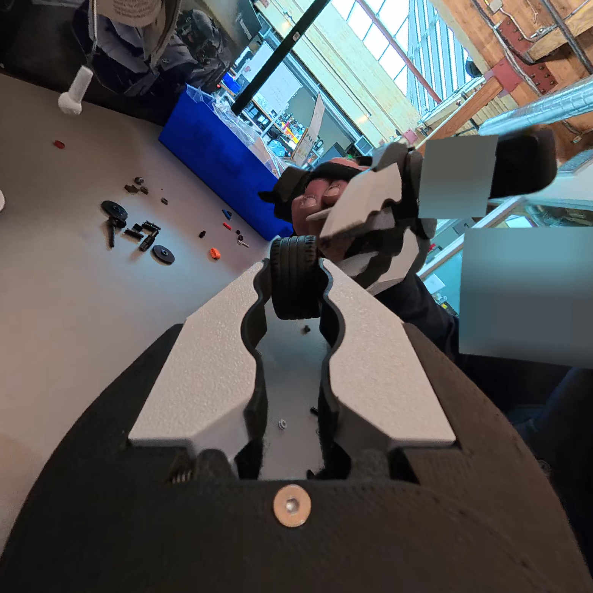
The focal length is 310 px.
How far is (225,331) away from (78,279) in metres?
0.18

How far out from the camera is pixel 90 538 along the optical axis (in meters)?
0.05

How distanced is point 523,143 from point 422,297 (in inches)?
9.10

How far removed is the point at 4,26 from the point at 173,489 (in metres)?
0.47

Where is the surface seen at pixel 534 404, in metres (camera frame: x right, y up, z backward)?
(0.273, -0.124, -0.354)

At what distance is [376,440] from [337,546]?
0.02 meters

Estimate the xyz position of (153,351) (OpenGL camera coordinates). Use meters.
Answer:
(-0.039, -0.015, -0.083)

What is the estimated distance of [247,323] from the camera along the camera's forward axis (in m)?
0.10

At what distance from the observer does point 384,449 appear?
0.205 feet

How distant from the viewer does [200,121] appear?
503 millimetres

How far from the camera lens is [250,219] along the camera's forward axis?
589 mm

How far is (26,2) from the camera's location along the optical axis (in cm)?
28.9

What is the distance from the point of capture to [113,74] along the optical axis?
1.373 ft

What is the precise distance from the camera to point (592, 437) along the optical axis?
290 millimetres

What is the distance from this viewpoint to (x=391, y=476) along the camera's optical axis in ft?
0.21

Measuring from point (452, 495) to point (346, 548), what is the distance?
0.02 meters

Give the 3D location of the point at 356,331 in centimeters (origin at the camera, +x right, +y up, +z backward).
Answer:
(1.8, -1.0, -9.1)
